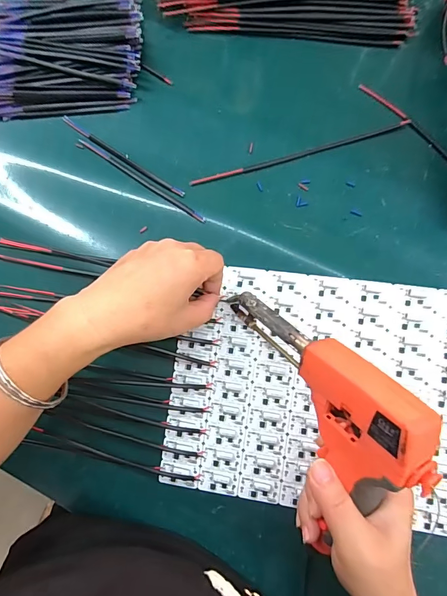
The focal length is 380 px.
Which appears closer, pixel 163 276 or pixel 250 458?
pixel 163 276

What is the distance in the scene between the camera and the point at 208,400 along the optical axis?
13.04 inches

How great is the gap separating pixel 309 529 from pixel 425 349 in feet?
0.568

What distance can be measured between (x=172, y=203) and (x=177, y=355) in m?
0.138

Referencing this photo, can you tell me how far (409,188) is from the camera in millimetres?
352

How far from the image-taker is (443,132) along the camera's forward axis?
1.172 feet

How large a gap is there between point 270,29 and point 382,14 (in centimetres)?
9.4

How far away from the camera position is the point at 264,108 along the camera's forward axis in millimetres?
369

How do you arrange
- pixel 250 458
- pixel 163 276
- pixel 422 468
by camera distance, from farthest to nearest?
pixel 250 458
pixel 163 276
pixel 422 468

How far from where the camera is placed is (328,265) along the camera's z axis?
343mm

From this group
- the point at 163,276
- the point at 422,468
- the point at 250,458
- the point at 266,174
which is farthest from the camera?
the point at 266,174

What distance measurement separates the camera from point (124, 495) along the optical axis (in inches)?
12.69

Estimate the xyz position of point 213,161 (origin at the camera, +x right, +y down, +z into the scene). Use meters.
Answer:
(-0.011, -0.123, 0.362)

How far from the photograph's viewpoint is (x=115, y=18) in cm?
36.1

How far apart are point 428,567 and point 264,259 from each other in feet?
0.951

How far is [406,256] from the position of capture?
0.345 meters

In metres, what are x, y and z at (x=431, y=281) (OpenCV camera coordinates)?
(0.173, -0.011, 0.341)

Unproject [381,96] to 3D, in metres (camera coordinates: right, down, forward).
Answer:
(0.135, -0.173, 0.361)

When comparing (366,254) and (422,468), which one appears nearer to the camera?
(422,468)

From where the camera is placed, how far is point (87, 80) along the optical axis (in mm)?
362

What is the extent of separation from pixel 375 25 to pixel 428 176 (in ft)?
0.463

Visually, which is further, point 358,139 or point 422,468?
point 358,139

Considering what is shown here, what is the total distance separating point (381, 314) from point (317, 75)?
224mm
